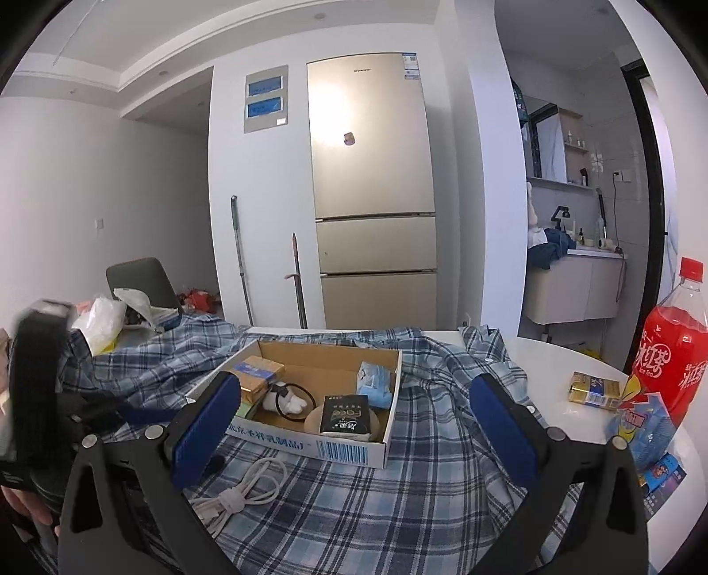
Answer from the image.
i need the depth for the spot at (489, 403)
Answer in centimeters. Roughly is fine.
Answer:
9 centimeters.
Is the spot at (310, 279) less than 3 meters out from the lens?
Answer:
Yes.
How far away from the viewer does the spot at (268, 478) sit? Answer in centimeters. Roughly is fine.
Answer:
21 centimeters.
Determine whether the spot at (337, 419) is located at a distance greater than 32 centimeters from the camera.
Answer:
No.
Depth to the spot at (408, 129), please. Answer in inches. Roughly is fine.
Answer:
40 inches.
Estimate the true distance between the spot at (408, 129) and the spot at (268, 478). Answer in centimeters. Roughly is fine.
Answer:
125 centimeters.
